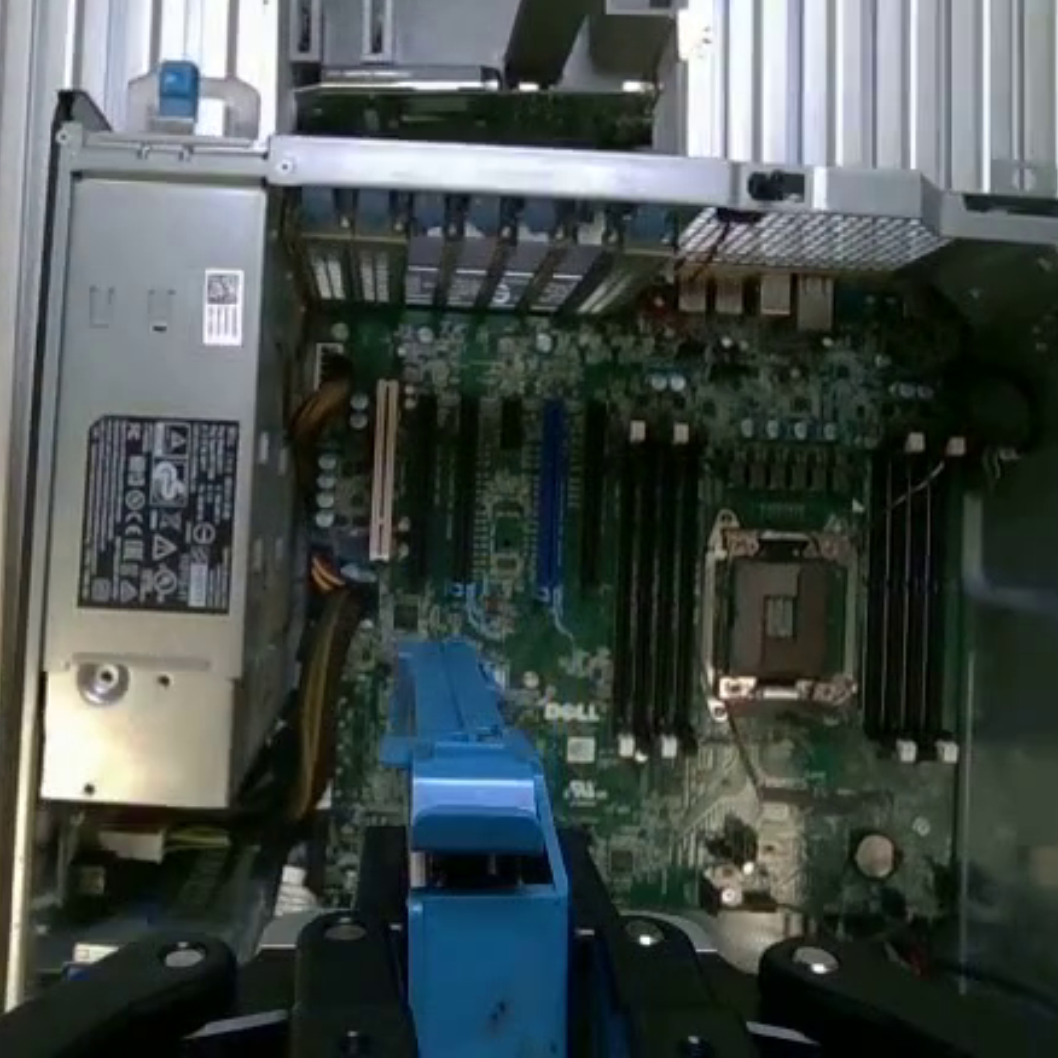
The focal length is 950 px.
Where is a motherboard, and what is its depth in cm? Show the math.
Location: (679, 513)
Endpoints: (321, 586), (960, 603)
Size in the image = √((960 - 321)² + (603 - 586)²) = 639 px
Actual size ≈ 31.6 cm
Distance = focal length · actual size / size in the image = 950 · 31.6 / 639 = 47.0 cm
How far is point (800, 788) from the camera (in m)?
0.464
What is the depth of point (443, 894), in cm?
10.6
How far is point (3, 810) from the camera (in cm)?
47.8
